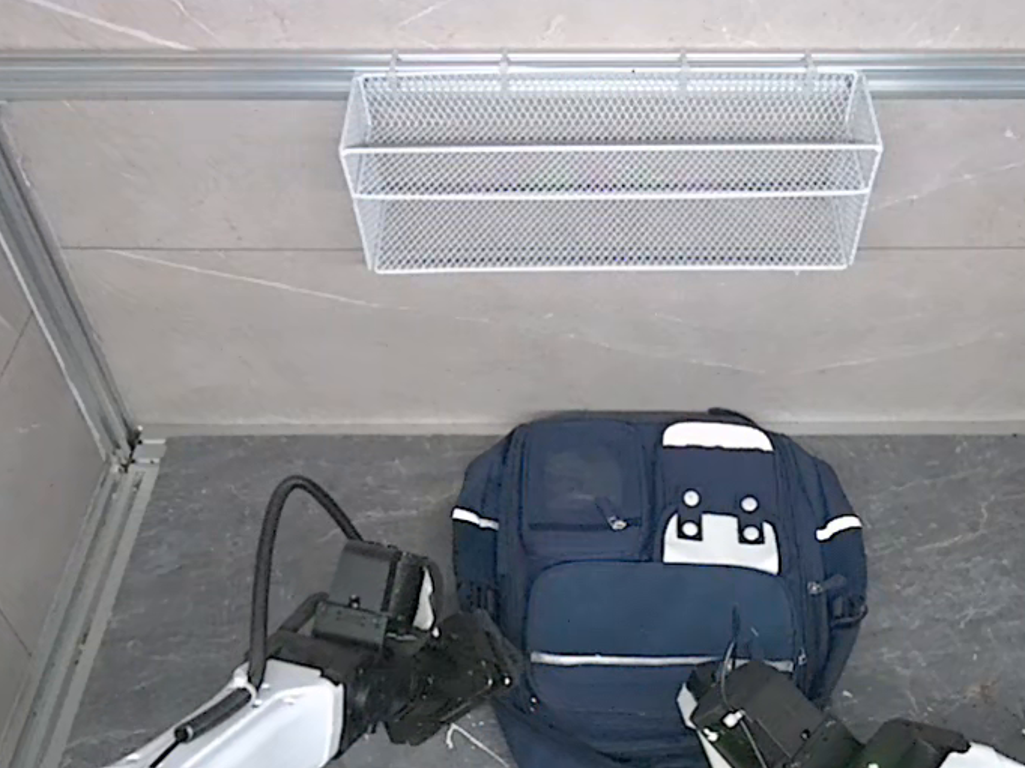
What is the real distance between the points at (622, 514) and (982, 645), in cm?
36.9
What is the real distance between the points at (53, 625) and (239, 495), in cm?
22.9
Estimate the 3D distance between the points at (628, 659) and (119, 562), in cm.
56.2
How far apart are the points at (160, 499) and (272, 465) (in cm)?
12.3
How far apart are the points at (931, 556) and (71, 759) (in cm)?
84.6
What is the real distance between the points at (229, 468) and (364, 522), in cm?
18.1
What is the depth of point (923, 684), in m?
1.03
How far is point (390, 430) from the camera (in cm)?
124.1
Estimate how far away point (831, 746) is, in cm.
66.5
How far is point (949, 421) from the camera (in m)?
1.27
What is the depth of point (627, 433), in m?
1.11
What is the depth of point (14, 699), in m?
1.07
